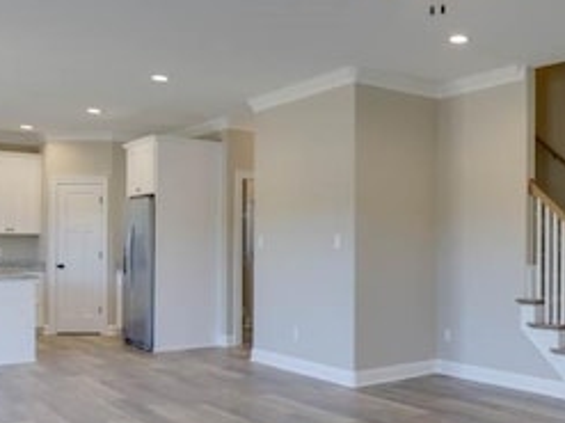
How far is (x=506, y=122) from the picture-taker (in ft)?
18.3

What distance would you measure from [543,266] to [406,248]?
1.27 meters

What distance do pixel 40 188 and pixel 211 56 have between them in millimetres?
5389

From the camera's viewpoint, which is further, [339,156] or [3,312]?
[3,312]

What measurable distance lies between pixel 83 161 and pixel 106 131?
0.64 meters

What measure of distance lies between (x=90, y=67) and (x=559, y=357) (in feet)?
14.9

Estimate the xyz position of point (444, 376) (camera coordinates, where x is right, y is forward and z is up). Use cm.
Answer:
(147, 597, -150)

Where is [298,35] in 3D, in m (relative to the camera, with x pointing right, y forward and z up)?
(0.15, 4.95, 1.22)

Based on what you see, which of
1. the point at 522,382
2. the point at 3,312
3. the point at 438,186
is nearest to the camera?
the point at 522,382

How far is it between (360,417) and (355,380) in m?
0.98

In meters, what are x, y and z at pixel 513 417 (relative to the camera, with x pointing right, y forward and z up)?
(1.60, 4.48, -1.45)

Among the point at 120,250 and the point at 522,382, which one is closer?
the point at 522,382

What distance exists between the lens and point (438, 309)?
619cm

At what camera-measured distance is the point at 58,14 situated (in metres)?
4.91

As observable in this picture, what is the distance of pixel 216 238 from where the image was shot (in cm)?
863

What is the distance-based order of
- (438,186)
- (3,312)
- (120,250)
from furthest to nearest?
(120,250) > (3,312) > (438,186)

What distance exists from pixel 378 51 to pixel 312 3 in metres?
1.13

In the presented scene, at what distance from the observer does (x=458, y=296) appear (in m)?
5.99

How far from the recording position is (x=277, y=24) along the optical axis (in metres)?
4.72

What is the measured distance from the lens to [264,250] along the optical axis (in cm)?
719

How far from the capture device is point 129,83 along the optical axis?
6.90 metres

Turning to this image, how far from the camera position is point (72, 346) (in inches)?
349
